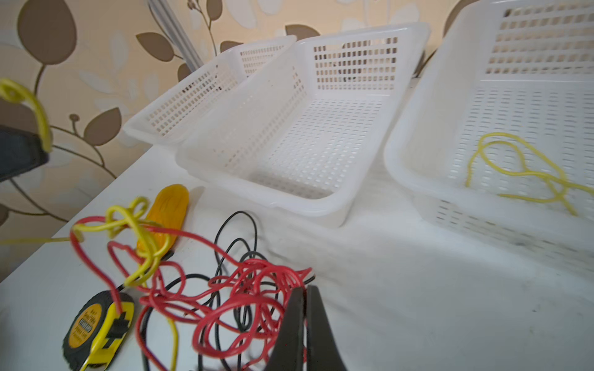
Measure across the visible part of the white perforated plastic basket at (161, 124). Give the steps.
Real size ≈ 35.7 cm
Edges: (141, 140), (278, 37)
Size in pixels = √((278 - 141)² + (140 - 37)²) = 171 px
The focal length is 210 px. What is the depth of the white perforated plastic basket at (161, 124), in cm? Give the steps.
Depth = focal length × real size / size in pixels = 210 × 35.7 / 171 = 43.8 cm
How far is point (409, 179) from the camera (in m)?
0.154
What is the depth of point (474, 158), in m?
0.261
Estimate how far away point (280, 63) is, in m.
0.408
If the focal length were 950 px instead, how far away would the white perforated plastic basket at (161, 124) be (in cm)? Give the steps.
Depth = focal length × real size / size in pixels = 950 × 35.7 / 171 = 198.3 cm
